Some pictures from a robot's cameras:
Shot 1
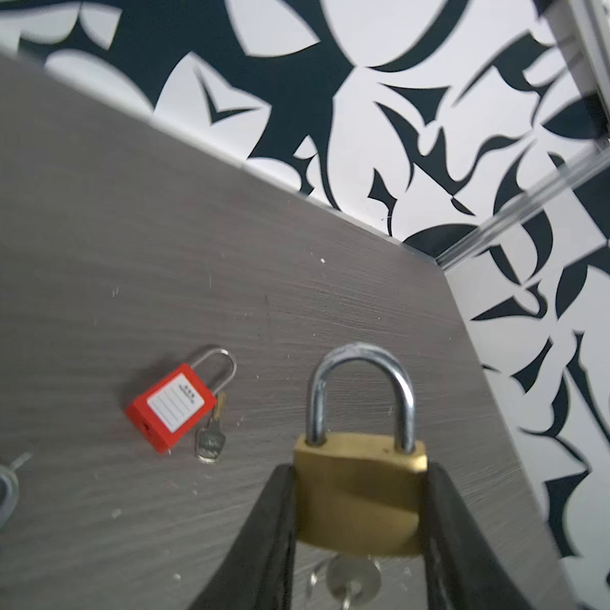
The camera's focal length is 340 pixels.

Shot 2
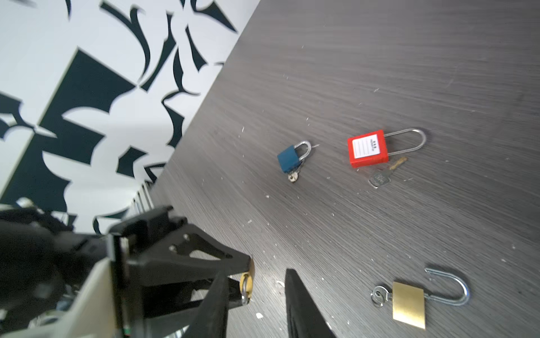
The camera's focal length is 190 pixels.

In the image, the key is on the right.
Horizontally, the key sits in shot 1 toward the left.
